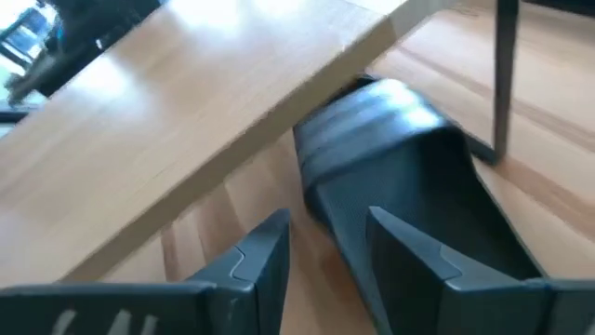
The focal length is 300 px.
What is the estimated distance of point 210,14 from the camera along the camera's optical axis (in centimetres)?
19.4

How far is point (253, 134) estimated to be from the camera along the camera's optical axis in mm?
113

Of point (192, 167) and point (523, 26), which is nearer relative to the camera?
point (192, 167)

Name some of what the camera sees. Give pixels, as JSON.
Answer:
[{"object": "black slide", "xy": [409, 186]}]

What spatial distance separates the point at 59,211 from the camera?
13.8 cm

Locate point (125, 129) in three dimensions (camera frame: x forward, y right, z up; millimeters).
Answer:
(154, -91, 20)

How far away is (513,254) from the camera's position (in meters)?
0.16

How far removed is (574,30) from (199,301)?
1.062ft

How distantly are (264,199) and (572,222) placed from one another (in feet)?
0.72

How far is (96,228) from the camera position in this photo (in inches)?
4.66

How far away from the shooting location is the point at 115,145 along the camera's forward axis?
0.488 ft

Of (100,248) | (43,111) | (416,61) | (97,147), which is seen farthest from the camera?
(416,61)

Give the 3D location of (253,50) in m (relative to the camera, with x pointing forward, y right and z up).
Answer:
(0.141, -0.023, 0.055)

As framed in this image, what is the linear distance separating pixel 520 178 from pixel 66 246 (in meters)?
0.25

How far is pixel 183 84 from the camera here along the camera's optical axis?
0.502 feet

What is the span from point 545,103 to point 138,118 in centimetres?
26.5

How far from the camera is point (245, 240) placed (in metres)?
0.08

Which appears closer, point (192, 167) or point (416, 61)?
point (192, 167)
